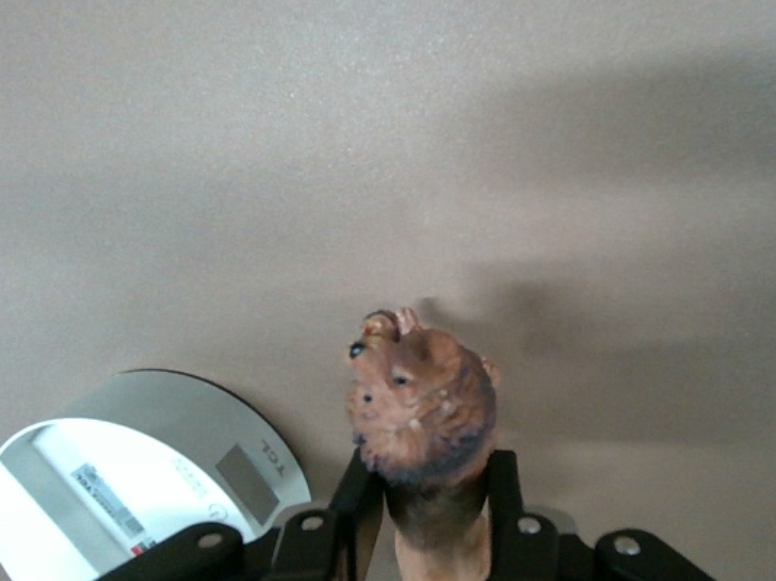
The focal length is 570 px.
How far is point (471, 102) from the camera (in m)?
0.170
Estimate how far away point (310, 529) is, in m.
0.116
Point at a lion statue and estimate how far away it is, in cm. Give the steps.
Position in the image: (423, 416)
Endpoints: (361, 458), (488, 458)
Size in pixels = 488 - 361 = 127 px
Actual size ≈ 3.1 cm
Distance = focal length × actual size / size in pixels = 570 × 3.1 / 127 = 13.9 cm
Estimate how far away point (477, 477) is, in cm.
14.0
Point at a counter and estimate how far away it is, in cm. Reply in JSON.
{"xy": [611, 125], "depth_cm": 16.5}
